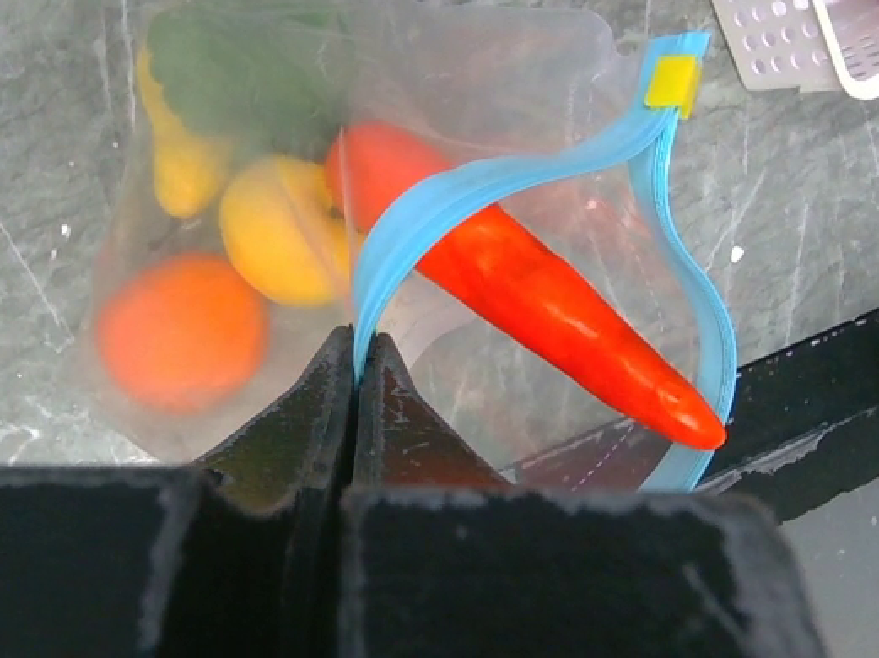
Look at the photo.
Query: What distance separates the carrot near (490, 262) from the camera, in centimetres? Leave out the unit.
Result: 25.6
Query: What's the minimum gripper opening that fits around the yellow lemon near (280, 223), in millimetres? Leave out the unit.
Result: 51
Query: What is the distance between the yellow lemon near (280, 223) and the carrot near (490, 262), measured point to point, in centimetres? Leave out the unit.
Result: 9.7
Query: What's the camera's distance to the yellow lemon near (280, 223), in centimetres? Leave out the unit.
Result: 30.6
